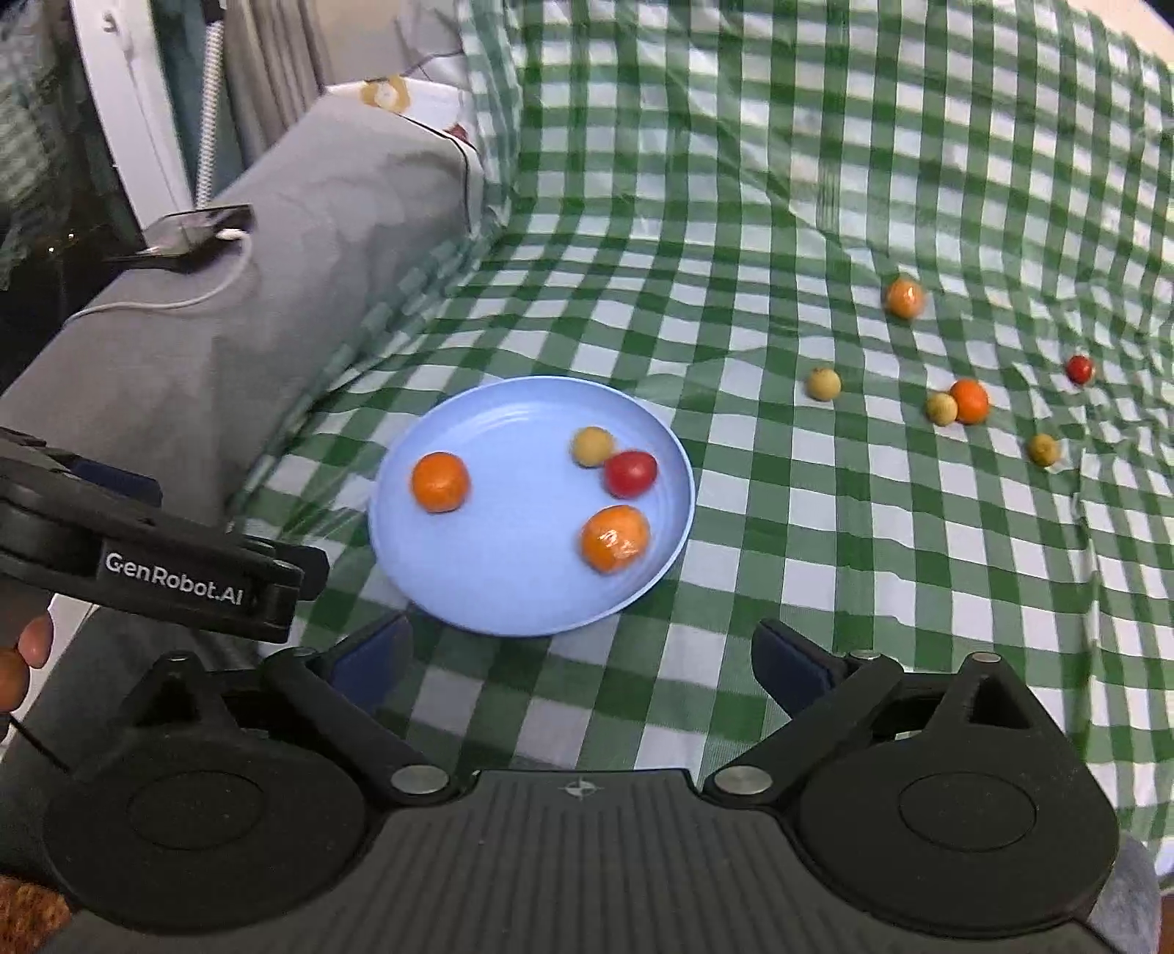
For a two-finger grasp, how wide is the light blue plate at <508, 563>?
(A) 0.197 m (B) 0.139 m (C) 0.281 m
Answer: A
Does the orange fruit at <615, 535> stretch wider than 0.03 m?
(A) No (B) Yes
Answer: B
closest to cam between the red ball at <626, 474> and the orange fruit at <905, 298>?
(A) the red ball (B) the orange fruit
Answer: A
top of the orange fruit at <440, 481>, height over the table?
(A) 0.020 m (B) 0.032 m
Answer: B
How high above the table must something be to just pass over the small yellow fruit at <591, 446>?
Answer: 0.022 m.
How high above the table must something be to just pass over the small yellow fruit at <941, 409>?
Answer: 0.017 m.
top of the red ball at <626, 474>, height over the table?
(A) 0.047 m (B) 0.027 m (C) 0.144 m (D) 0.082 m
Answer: B
